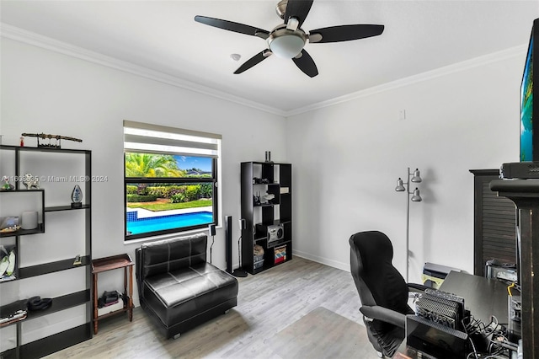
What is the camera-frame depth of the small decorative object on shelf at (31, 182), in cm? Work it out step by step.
Edge pixels: (23, 181), (39, 181)
True span parallel to the image plane ~ 14.1 cm
Span in the image = 39 - 23 = 16 px
Focal length ~ 230 px
Depth = focal length * true span / span in the image = 230 * 14.1 / 16 = 202.7 cm
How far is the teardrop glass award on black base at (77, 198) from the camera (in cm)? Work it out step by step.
Edge pixels: (76, 184), (76, 208)
True span parallel to the image plane ~ 23.7 cm
Span in the image = 208 - 184 = 24 px
Depth = focal length * true span / span in the image = 230 * 23.7 / 24 = 227.1 cm
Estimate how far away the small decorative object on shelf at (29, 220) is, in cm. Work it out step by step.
Edge pixels: (29, 211), (29, 229)
True span parallel to the image plane ~ 16.5 cm
Span in the image = 229 - 211 = 18 px
Depth = focal length * true span / span in the image = 230 * 16.5 / 18 = 210.8 cm
